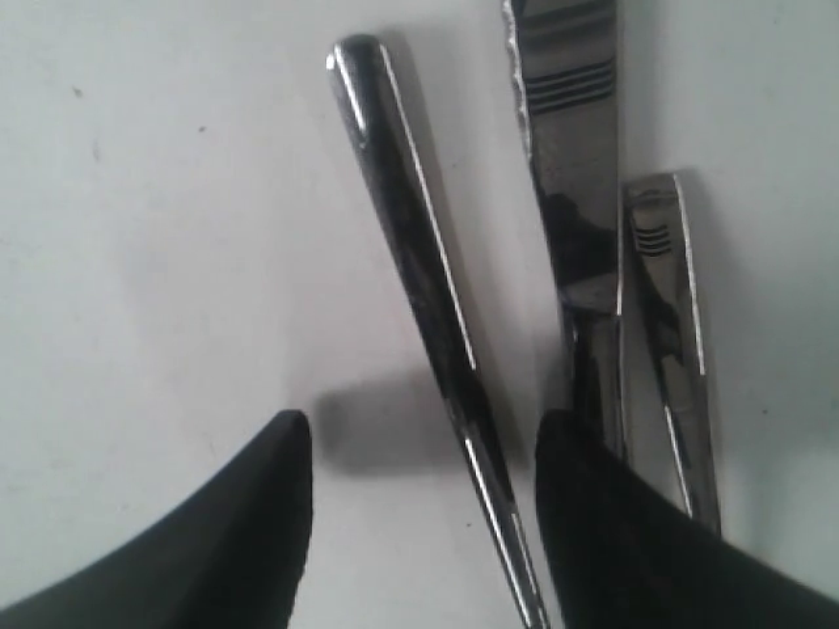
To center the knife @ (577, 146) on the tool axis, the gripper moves 2.4 cm right and 5.6 cm up.
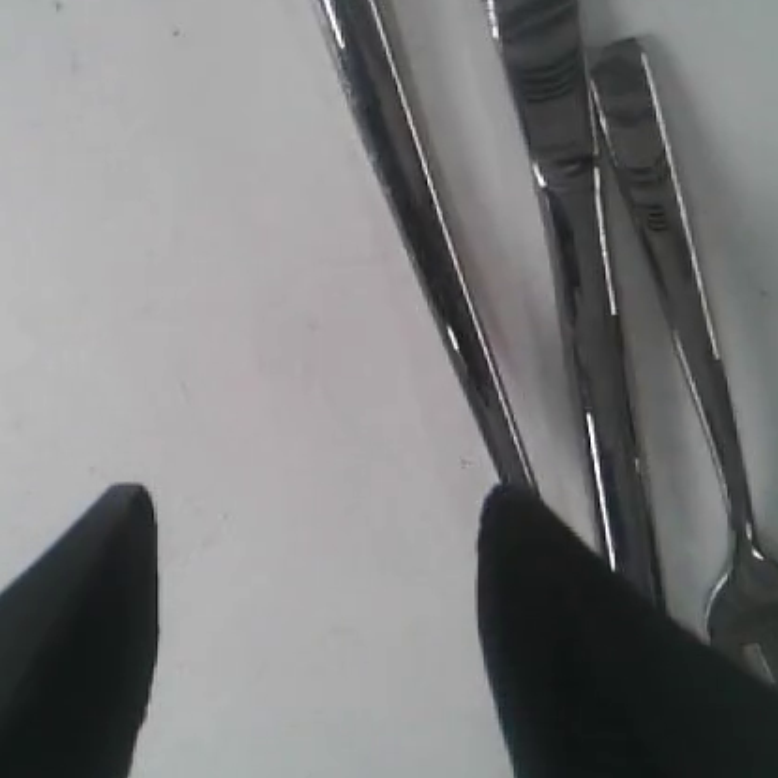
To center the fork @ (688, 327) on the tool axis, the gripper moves 6.8 cm right and 0.8 cm up.
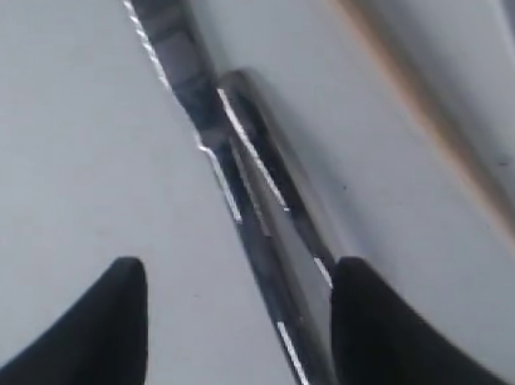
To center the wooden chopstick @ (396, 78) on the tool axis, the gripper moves 5.1 cm right and 2.0 cm up.
